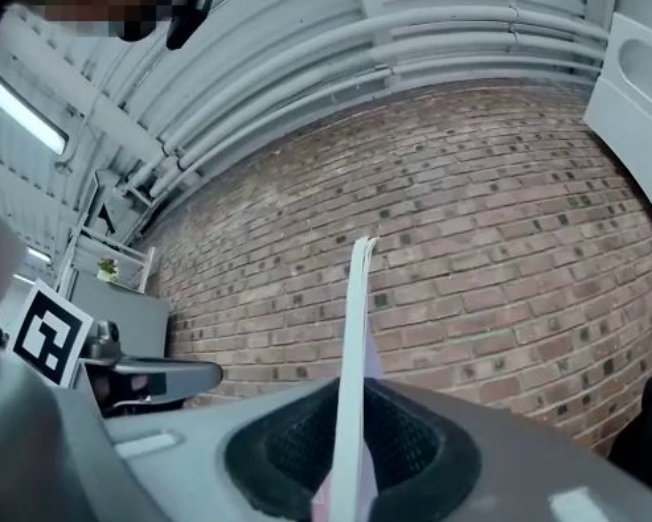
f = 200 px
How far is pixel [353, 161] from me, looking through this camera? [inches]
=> Roughly 32.7 inches from the viewpoint.
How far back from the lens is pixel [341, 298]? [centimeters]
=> 60.0 centimeters, roughly.
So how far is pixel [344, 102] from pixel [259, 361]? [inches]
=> Close to 57.5 inches.
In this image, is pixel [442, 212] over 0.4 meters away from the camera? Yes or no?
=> Yes.
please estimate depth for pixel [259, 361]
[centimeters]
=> Roughly 63.9 centimeters from the viewpoint.
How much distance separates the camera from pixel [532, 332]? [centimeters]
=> 32.3 centimeters or so.
